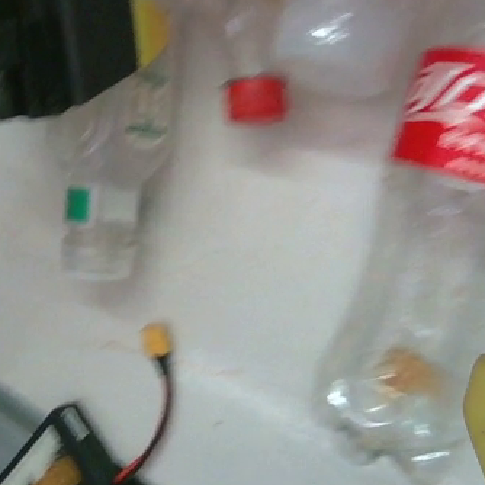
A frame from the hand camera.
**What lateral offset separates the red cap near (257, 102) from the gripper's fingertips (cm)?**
3 centimetres to the right

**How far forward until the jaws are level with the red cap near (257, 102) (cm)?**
about 18 centimetres

